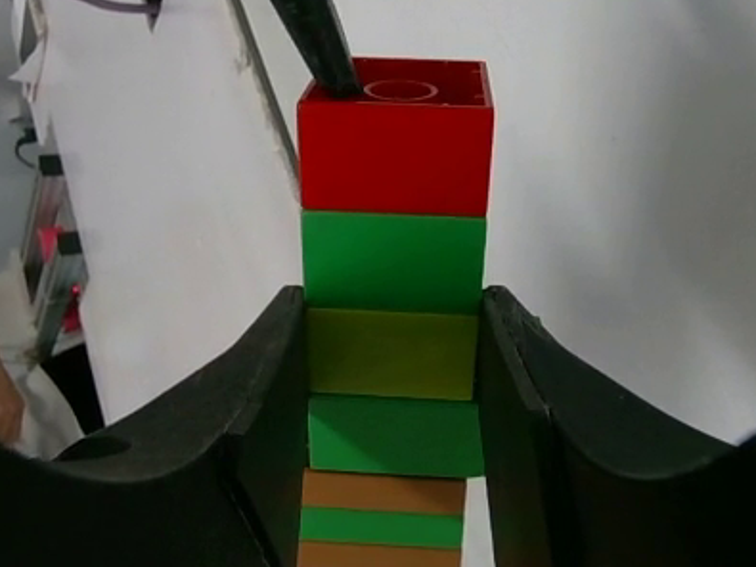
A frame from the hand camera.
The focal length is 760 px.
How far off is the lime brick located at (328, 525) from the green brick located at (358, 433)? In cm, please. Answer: 2.5
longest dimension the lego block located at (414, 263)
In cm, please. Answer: 3.1
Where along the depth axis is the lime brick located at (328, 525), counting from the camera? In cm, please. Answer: 15.3
